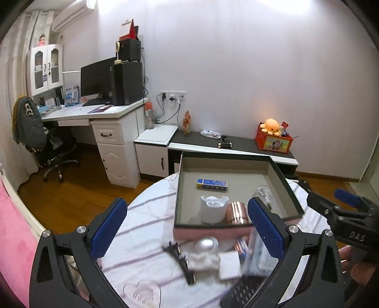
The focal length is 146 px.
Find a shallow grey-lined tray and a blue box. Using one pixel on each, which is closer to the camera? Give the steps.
Shallow grey-lined tray: at (288, 187), depth: about 30.1 cm
Blue box: at (212, 184), depth: about 36.3 cm
Comparison: 30.1 < 36.3
Closer: shallow grey-lined tray
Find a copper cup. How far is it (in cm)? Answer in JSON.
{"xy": [237, 213], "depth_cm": 25.9}
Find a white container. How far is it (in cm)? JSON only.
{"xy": [214, 208], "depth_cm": 26.0}
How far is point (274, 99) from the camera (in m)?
1.14
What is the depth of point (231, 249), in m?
0.23
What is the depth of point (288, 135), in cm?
115.0
